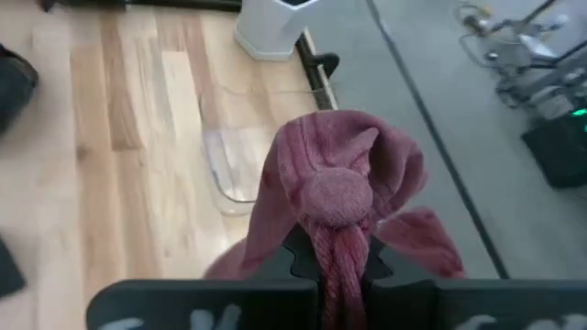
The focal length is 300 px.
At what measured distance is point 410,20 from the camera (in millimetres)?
2466

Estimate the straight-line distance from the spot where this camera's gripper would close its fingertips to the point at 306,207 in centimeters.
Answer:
3.1

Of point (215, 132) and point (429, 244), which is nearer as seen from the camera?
point (429, 244)

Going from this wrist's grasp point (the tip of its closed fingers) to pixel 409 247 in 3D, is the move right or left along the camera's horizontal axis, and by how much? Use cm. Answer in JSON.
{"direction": "right", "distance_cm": 11.4}

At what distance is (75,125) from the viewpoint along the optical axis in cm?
41.7

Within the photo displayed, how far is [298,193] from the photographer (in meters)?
0.087

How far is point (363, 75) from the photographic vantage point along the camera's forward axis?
1990 millimetres

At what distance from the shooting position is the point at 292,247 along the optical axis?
0.242 feet

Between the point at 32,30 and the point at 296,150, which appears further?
the point at 32,30

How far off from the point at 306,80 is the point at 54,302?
52.0 centimetres

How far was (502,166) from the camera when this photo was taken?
2.131m

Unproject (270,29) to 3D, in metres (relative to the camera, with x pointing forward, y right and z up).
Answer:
(0.512, -0.042, 0.235)

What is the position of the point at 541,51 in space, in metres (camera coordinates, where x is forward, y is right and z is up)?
(2.649, 2.217, 1.030)

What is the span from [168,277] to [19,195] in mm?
206

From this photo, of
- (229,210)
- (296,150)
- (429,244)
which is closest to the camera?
(296,150)

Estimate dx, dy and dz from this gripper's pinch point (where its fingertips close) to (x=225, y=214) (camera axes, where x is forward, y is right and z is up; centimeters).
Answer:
(33.4, -11.3, -5.2)

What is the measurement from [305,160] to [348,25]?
2.321 m

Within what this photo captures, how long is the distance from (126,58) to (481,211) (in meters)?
2.076

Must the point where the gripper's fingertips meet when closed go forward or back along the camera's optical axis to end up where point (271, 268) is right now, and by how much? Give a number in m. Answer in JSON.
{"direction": "back", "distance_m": 0.046}

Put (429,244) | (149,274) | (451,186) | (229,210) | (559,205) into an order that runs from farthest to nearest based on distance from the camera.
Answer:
(559,205)
(451,186)
(229,210)
(149,274)
(429,244)

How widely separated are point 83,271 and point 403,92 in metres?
2.090

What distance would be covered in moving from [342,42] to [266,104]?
67.65 inches

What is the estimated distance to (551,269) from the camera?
74.23 inches

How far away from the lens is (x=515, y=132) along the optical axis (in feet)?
7.721

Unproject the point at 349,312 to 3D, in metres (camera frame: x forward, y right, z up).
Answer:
(0.066, 0.012, -0.033)

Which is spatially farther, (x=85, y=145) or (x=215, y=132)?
(x=215, y=132)

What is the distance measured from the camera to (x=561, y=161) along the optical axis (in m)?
2.130
